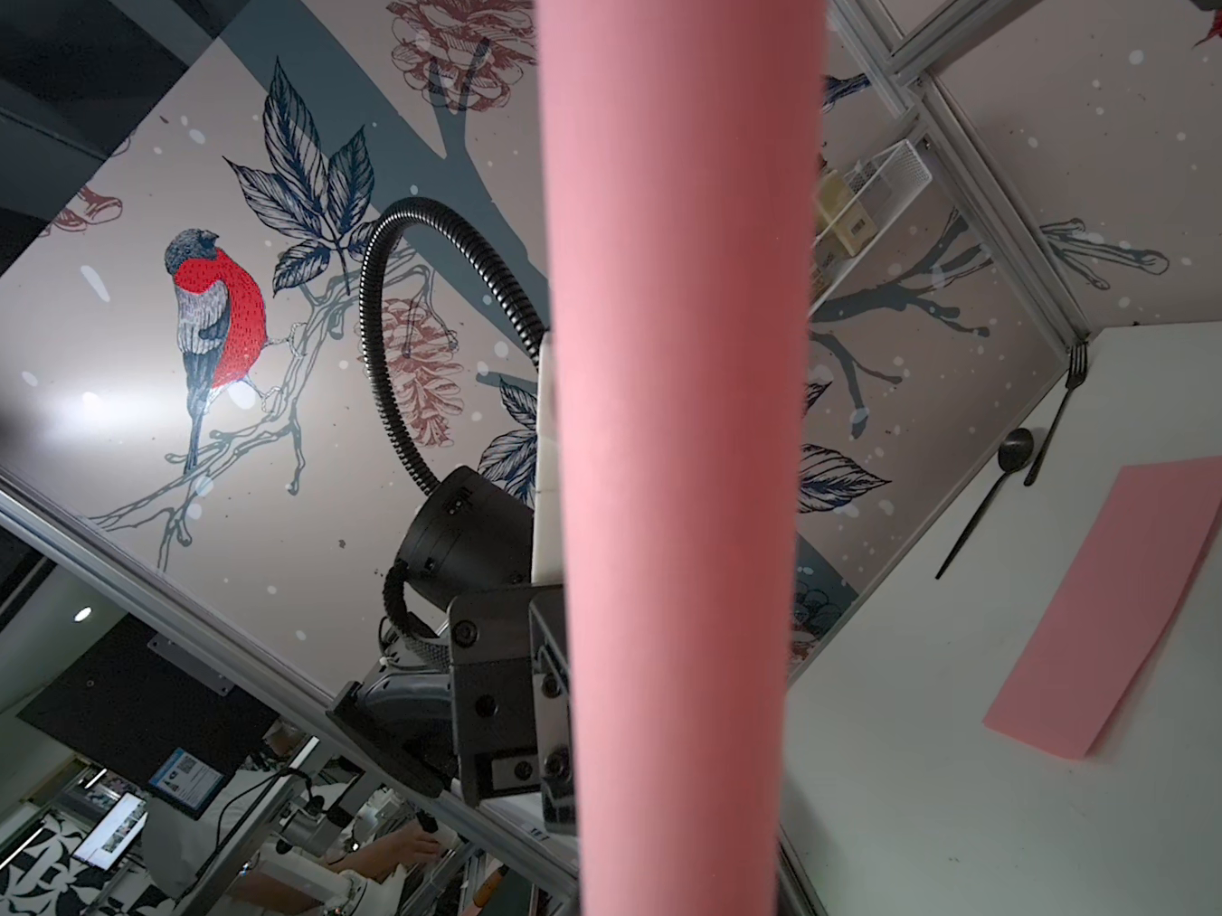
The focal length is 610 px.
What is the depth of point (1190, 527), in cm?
53.5
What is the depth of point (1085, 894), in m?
0.42
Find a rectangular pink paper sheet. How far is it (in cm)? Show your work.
Pixel: (1137, 559)
Opposite edges: (1034, 746), (1193, 460)
Size in the image = sqrt((1193 - 1034)^2 + (746 - 460)^2) = 327 px
True size ≈ 30.1 cm
Depth = focal length * true size / size in the image = 610 * 30.1 / 327 = 56.1 cm
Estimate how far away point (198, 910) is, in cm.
82.1
